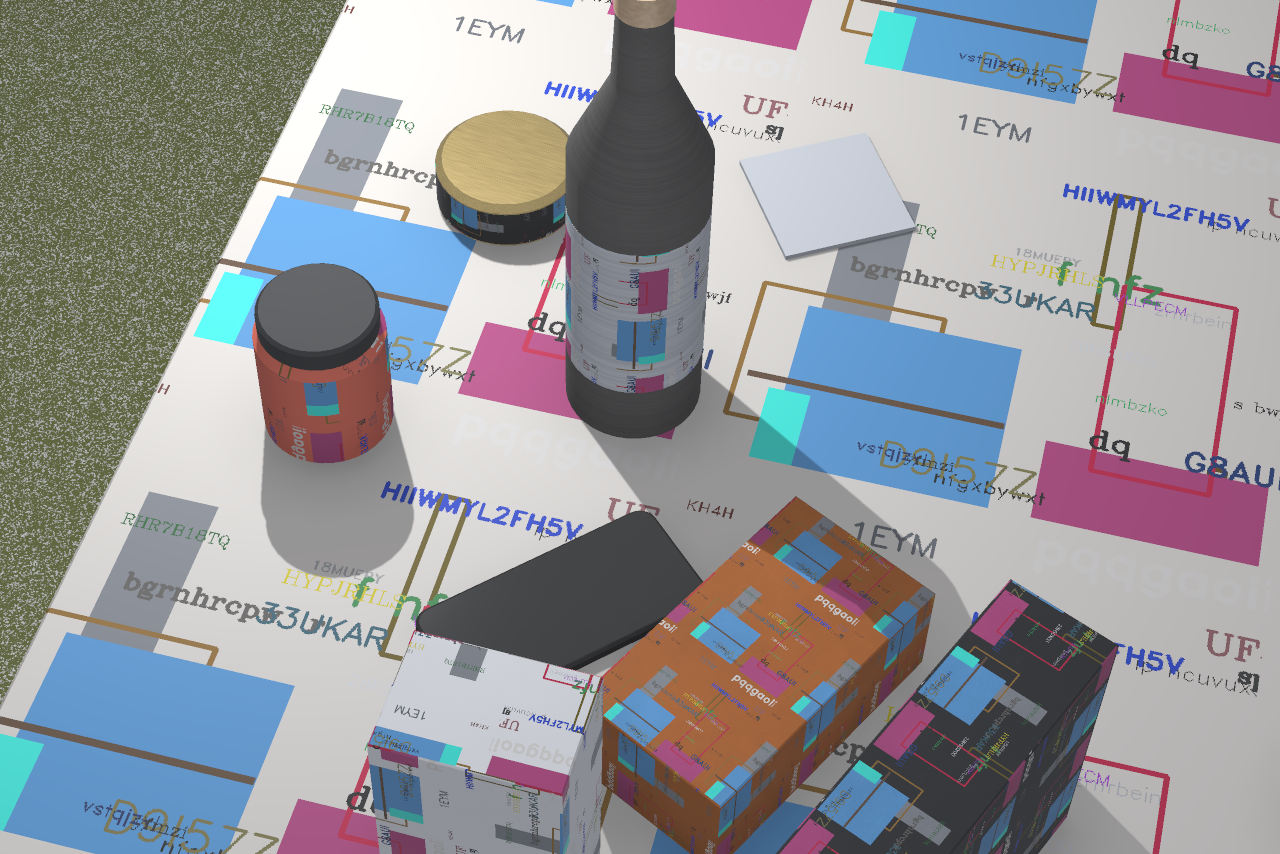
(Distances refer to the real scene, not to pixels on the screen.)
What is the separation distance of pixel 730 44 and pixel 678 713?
1.778 feet

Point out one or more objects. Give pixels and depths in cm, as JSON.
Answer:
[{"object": "tile", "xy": [826, 195], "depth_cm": 152.1}, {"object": "jar", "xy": [323, 363], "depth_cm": 132.2}]

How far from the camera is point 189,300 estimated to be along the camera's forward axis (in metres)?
2.476

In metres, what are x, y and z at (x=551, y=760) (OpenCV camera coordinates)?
(-0.038, 0.143, 1.091)

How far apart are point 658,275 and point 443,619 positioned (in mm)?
211

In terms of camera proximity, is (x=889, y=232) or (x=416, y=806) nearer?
(x=416, y=806)

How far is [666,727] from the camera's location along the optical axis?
121.6 cm

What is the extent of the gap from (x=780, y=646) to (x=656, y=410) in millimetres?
195

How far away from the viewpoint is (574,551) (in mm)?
1347

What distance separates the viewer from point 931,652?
1322mm

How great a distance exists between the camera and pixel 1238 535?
137.4 centimetres

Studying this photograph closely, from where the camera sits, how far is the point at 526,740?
1.097 metres

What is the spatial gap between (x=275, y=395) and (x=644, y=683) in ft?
0.885

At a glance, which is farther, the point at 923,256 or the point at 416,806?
the point at 923,256

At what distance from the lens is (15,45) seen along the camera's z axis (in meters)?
2.694

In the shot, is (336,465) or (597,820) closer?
(597,820)

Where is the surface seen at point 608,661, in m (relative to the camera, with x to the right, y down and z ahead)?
(-0.016, 0.121, 1.314)

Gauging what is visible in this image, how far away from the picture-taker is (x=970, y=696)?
1122 mm
